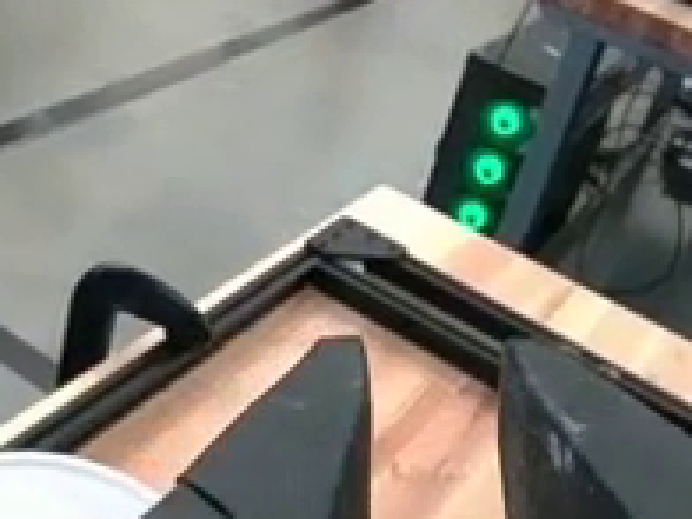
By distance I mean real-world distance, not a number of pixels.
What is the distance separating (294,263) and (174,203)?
179.8 cm

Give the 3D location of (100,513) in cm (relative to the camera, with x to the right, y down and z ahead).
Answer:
(-10.7, 11.1, 50.6)

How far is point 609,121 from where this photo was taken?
244.4 cm

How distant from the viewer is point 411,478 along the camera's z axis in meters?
0.726

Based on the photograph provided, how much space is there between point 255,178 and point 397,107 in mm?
703

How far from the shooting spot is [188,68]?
3.222 metres

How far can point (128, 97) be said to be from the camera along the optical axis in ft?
9.805

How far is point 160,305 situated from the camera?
74.7cm

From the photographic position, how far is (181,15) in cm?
352.3

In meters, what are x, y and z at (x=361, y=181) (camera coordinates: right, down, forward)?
(0.040, -0.201, 2.916)

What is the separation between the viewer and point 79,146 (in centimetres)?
271.9

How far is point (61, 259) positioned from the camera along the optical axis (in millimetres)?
2332

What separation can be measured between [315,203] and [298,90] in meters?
0.622

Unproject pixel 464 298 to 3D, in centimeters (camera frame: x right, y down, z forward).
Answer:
(9.0, 2.9, 87.6)

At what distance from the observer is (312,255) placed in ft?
2.884
